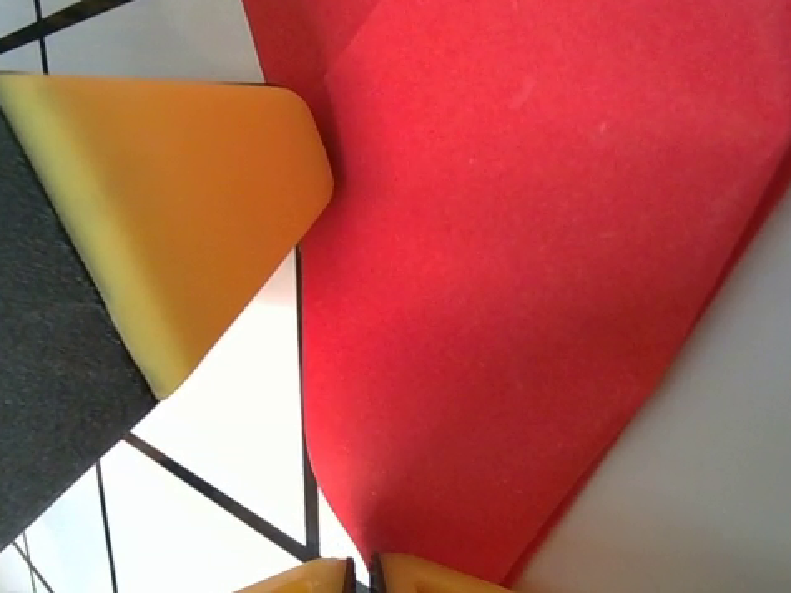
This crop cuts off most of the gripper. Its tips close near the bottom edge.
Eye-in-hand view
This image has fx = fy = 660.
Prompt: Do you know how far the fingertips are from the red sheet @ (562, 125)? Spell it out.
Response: Sixty-six millimetres

